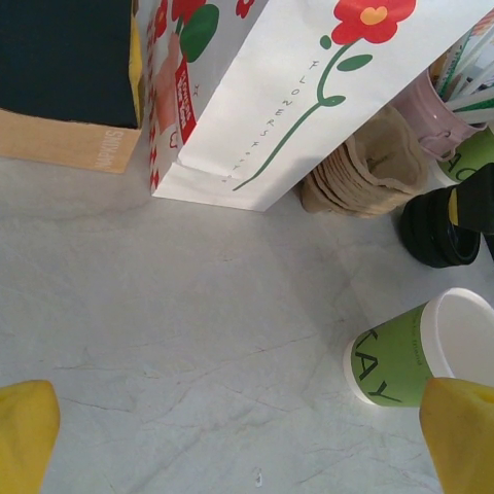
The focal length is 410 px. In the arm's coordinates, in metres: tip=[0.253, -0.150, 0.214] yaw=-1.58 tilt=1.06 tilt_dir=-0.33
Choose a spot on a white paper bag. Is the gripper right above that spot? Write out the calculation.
White paper bag: pixel (259, 84)
Going straight down, the gripper lands at: (78, 448)
Error right in the picture ≈ 0.042 m
Error up in the picture ≈ 0.184 m
Picture right, in the arm's axes = (cos(yaw), sin(yaw)) = (cos(-1.58), sin(-1.58)) = (-0.009, -1.000)
Picture up, in the arm's axes = (-sin(yaw), cos(yaw)) = (1.000, -0.009)
Move = error right * picture right + error up * picture up = 0.042 * (-0.009, -1.000) + 0.184 * (1.000, -0.009) = (0.184, -0.044) m
Target = tip + move = (0.253, -0.150) + (0.184, -0.044) = (0.437, -0.194) m
Distance to move = sqrt(0.184^2 + (-0.044)^2) = 0.189 m
Lined up (within 0.02 m)? 0.189 >= 0.02, so no
